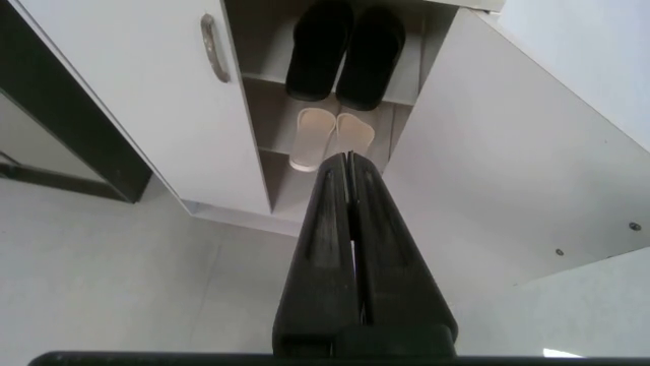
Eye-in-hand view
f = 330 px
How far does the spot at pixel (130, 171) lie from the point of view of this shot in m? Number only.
1.058
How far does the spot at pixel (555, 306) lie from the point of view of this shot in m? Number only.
1.066
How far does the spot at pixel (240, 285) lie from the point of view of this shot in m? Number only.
1.109
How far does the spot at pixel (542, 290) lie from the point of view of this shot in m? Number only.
1.090
